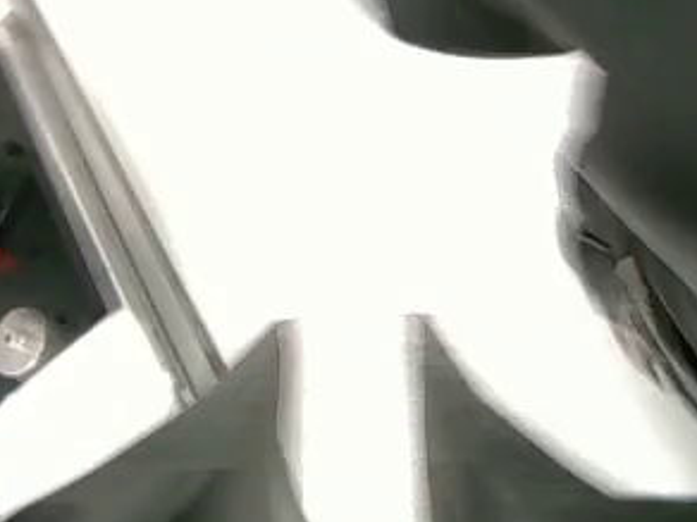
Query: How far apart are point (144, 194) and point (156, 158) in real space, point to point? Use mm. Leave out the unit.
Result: 16
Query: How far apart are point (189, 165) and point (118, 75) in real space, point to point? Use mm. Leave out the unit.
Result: 72
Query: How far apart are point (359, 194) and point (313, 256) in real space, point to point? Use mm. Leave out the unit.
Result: 28
